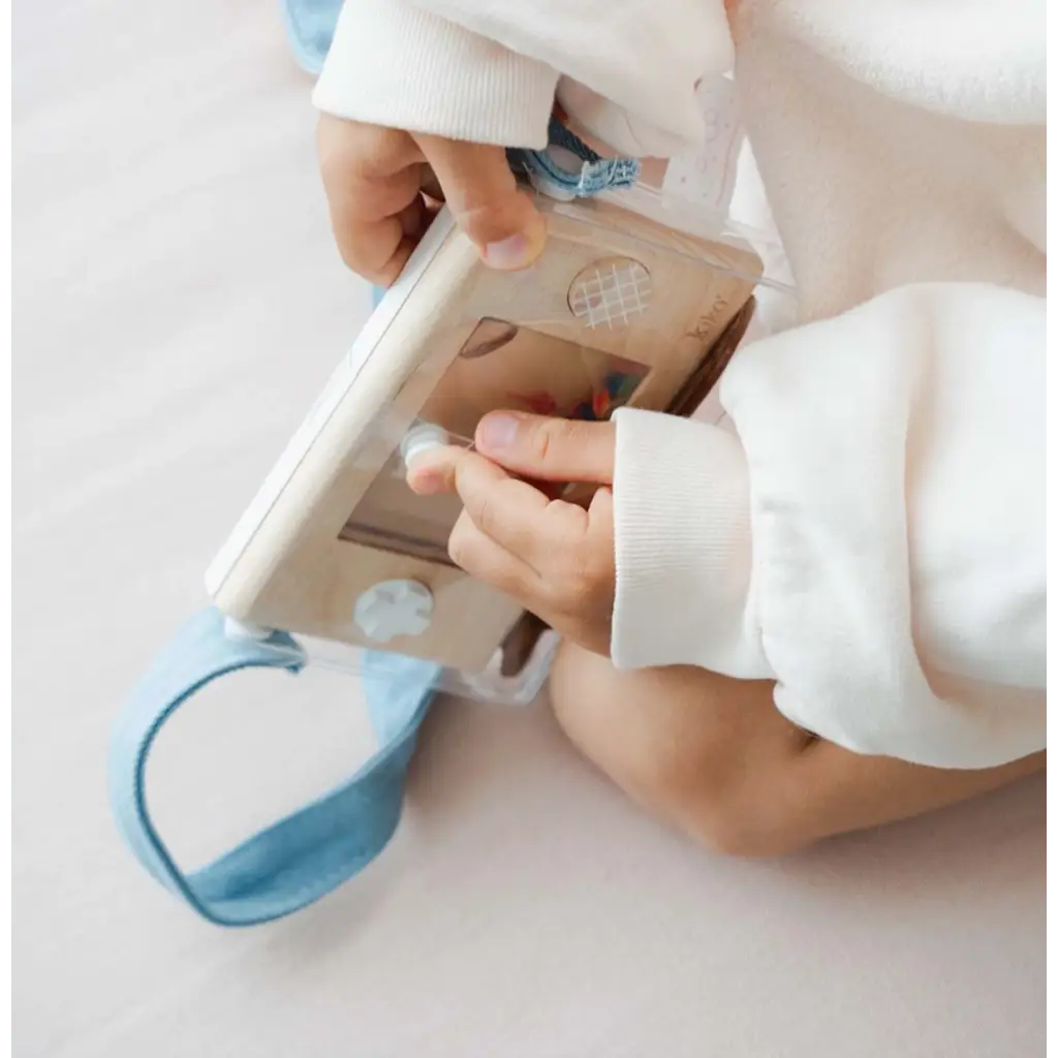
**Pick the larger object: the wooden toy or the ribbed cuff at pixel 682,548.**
The wooden toy, in real size.

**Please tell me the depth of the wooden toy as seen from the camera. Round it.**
That's 37 cm.

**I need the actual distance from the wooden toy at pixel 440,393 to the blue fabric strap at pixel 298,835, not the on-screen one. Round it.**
That's roughly 14 cm.

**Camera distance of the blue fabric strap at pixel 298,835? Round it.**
It's about 44 cm away.

